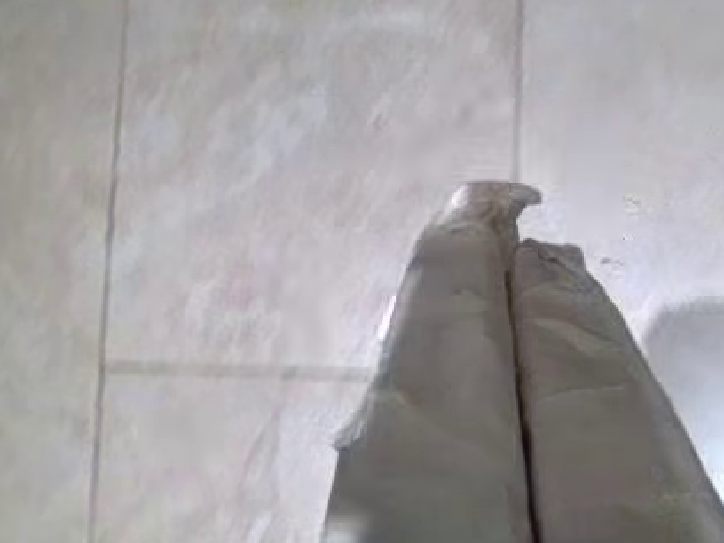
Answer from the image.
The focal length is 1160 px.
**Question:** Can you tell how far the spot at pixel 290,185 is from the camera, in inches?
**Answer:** Seen from the camera, the spot at pixel 290,185 lies at a depth of 39.9 inches.

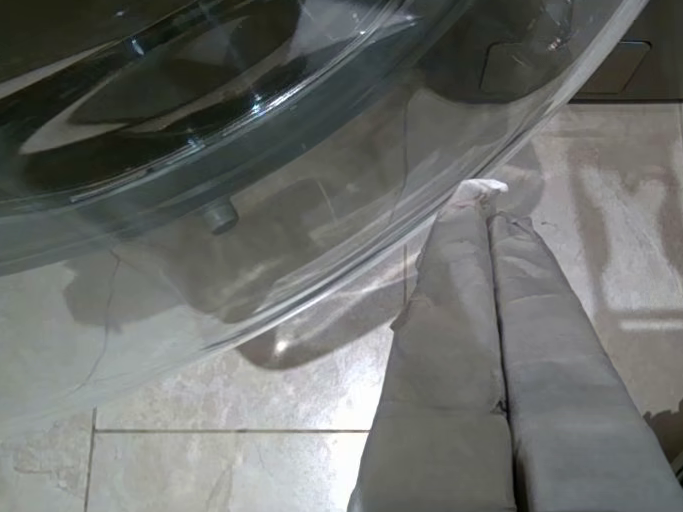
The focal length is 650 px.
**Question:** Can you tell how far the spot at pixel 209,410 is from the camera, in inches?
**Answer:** Seen from the camera, the spot at pixel 209,410 lies at a depth of 30.4 inches.

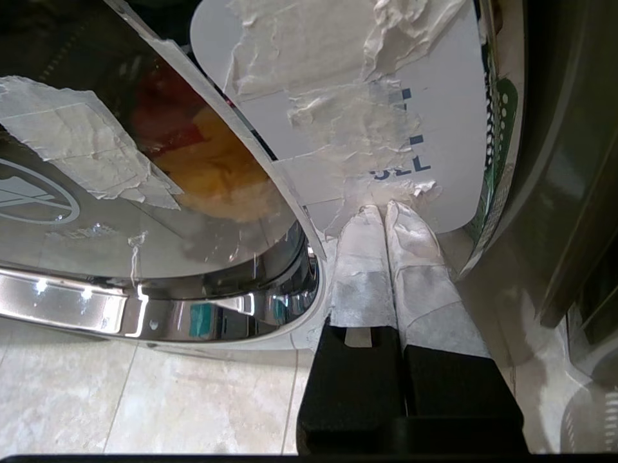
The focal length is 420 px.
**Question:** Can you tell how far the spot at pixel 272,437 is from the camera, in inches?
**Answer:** Seen from the camera, the spot at pixel 272,437 lies at a depth of 26.6 inches.

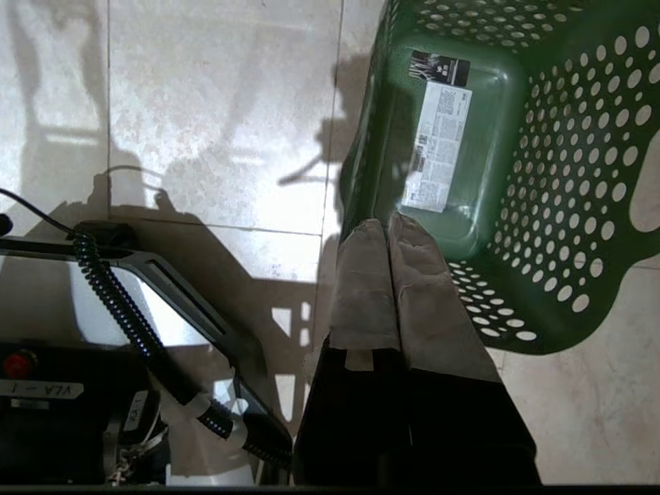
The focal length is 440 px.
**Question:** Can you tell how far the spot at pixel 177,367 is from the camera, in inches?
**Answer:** Seen from the camera, the spot at pixel 177,367 lies at a depth of 19.7 inches.

